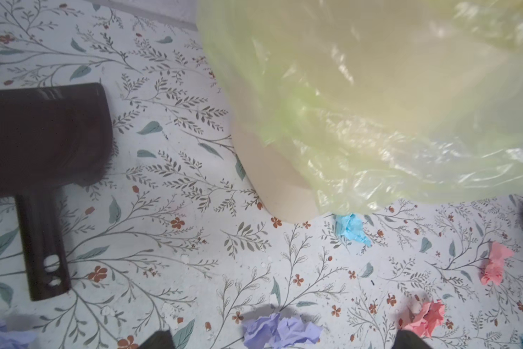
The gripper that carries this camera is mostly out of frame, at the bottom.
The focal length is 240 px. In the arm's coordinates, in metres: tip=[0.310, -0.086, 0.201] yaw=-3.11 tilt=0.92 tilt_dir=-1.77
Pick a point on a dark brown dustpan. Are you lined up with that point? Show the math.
Dark brown dustpan: pixel (38, 134)
Where the gripper would land if lowered vertically: (227, 331)
Error right in the image ~ -0.235 m
Error up in the image ~ 0.196 m
Image right, in the arm's axes = (cos(yaw), sin(yaw)) = (cos(-3.11), sin(-3.11)) = (-1.000, -0.032)
Image up, in the arm's axes = (-sin(yaw), cos(yaw)) = (0.032, -1.000)
Move = error right * image right + error up * image up = -0.235 * (-1.000, -0.032) + 0.196 * (0.032, -1.000) = (0.241, -0.188) m
Goal = tip + move = (0.310, -0.086) + (0.241, -0.188) = (0.551, -0.274) m
Distance to move = sqrt(0.241**2 + (-0.188)**2) = 0.306 m
Lined up (within 0.02 m)? 0.306 >= 0.02, so no
